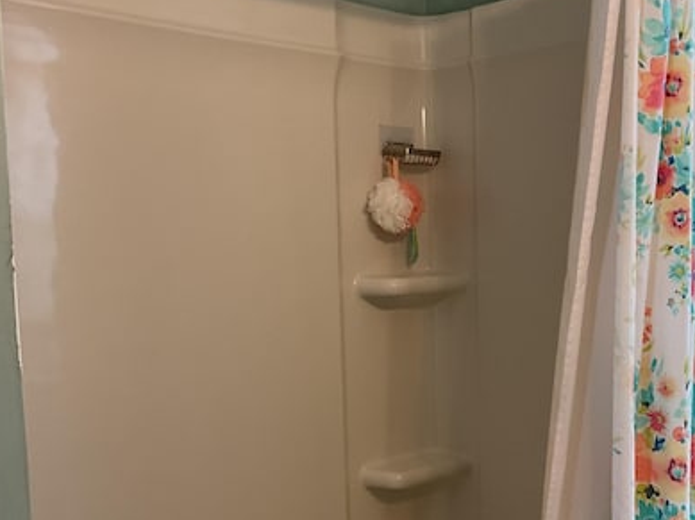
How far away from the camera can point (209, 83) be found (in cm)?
188

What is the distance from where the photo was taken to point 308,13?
2.06 m

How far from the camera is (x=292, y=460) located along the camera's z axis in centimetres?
201

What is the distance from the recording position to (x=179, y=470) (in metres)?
1.82

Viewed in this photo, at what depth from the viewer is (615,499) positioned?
1.40m

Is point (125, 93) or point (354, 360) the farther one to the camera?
point (354, 360)

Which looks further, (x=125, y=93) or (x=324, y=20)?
(x=324, y=20)

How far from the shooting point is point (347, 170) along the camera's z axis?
2148mm

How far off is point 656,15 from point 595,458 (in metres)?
0.71

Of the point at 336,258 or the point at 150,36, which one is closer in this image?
the point at 150,36

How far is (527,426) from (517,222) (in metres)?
0.48

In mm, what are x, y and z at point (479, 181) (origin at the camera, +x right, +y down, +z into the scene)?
(320, -189, 2241)

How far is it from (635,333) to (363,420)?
36.0 inches

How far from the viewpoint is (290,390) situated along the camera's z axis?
6.61 ft

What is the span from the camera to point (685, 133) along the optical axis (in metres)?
1.46

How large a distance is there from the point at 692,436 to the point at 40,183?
119cm

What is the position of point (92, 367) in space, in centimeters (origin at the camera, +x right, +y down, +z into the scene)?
(-47, 20, 170)

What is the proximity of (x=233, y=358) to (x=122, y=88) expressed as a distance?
22.8 inches

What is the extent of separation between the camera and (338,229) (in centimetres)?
212

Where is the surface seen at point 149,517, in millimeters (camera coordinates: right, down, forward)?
(-388, 503, 1764)

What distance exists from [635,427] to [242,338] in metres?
0.84
